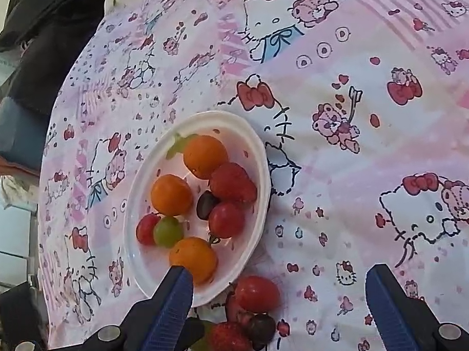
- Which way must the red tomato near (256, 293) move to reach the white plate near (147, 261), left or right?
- Left.
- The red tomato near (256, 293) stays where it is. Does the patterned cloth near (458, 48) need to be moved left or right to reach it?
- Left.
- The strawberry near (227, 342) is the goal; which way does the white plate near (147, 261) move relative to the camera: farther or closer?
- Closer.
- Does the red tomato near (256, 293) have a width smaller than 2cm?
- Nope.
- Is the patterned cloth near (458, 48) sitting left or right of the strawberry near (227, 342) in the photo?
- Right.
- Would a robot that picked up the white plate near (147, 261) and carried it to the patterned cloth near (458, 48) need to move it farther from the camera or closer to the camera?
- Closer.
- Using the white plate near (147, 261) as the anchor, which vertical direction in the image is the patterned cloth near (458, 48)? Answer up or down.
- Up.
